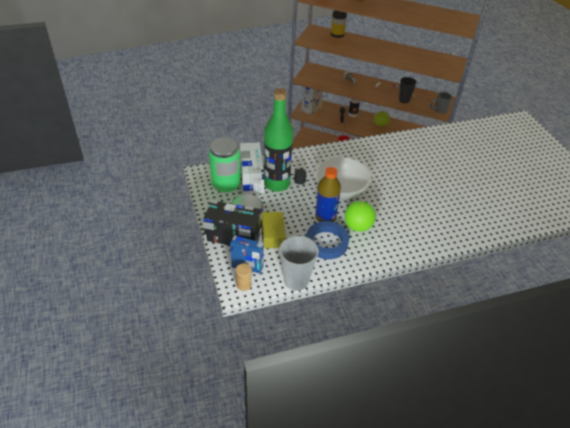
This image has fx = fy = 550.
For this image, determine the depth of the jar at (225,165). 4.7 feet.
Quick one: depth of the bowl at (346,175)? 5.2 feet.
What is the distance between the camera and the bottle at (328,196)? 4.5 feet.
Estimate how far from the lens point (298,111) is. 9.5 feet.
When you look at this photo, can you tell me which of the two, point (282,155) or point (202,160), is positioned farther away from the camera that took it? Point (202,160).
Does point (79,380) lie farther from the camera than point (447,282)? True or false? False.
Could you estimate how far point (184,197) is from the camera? 8.9 feet.
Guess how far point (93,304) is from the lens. 7.4 feet.
